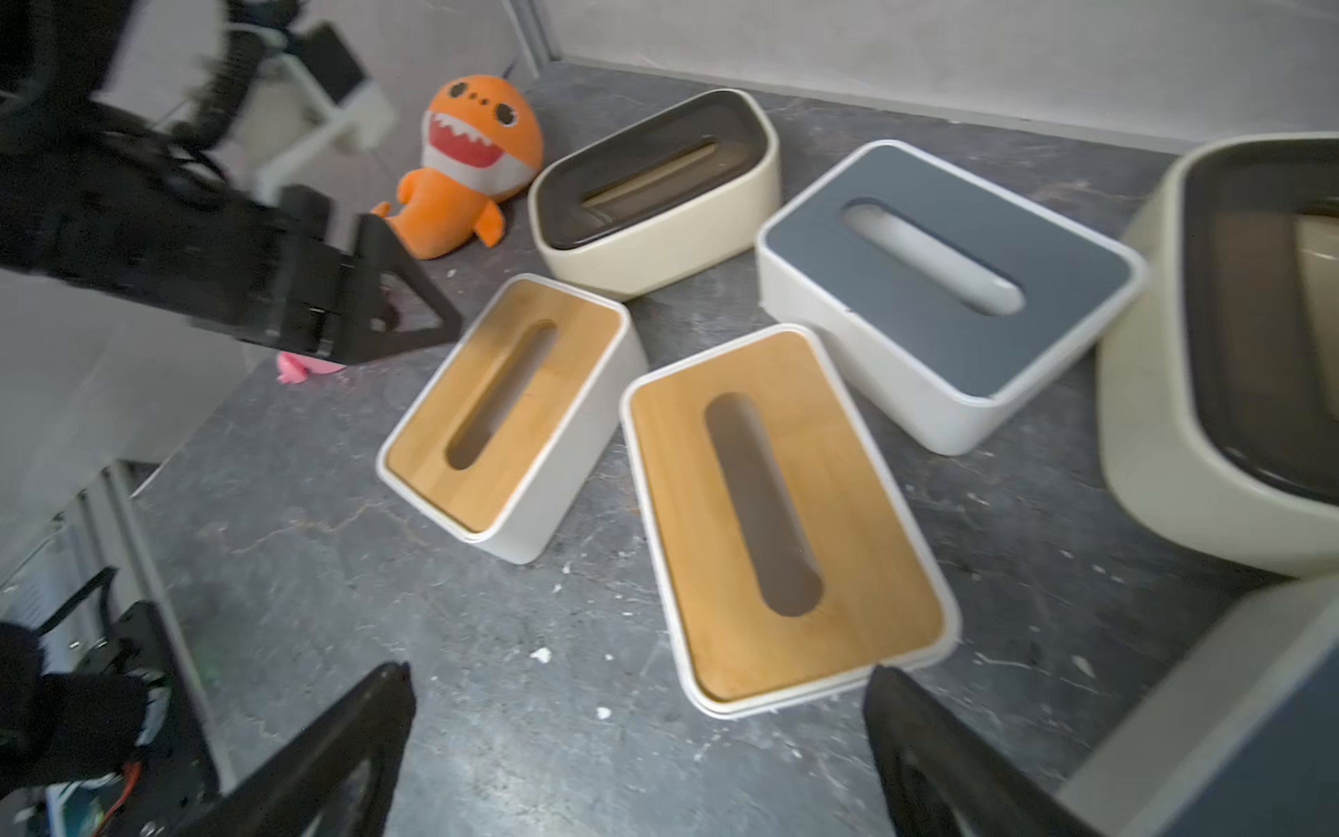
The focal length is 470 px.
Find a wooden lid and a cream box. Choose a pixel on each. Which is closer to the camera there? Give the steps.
Wooden lid: at (543, 412), depth ≈ 31.5 cm
Cream box: at (653, 261), depth ≈ 37.1 cm
Comparison: 31.5 < 37.1
Answer: wooden lid
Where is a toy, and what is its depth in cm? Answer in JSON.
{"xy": [441, 210], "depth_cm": 47.8}
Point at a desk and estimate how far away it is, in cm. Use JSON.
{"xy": [508, 725], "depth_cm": 28.6}
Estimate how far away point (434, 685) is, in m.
0.309
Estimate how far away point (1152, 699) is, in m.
0.214
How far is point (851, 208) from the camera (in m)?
0.319
